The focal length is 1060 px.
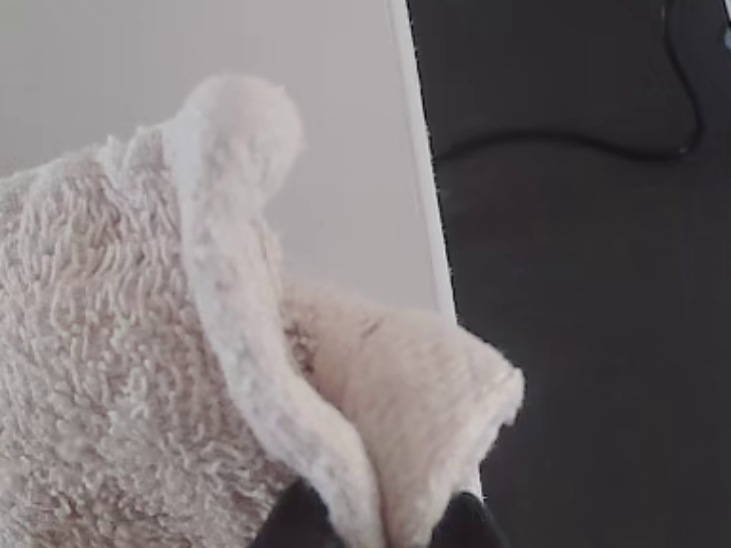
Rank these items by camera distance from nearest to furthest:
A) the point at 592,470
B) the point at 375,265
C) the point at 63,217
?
the point at 63,217 < the point at 375,265 < the point at 592,470

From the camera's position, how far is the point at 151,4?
0.192 metres

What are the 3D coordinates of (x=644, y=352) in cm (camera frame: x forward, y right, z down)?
(85.3, 23.2, 6.6)

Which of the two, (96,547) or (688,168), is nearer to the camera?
(96,547)

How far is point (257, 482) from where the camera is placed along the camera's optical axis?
0.380 feet

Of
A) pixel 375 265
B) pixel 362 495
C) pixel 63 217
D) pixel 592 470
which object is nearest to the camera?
pixel 362 495

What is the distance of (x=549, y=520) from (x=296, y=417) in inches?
30.46

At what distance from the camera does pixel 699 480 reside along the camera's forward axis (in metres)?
0.832

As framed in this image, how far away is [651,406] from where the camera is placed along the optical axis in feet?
2.770

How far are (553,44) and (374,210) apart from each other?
77.4 cm

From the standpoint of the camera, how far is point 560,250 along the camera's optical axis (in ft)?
2.869

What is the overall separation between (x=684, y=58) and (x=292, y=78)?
0.791 m

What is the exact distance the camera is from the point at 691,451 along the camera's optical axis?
0.836 meters

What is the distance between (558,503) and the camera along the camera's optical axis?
2.732ft

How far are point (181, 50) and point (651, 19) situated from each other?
0.803 meters

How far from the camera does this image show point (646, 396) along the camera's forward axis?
2.775ft

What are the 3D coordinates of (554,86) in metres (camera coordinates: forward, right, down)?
(0.904, 0.166, -0.166)

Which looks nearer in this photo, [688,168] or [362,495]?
[362,495]

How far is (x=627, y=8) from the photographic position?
915 mm

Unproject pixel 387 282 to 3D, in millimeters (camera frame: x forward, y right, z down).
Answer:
(178, 4, 1)

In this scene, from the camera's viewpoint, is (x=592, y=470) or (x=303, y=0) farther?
(x=592, y=470)

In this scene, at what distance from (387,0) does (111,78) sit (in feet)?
0.176

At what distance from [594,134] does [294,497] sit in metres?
0.840
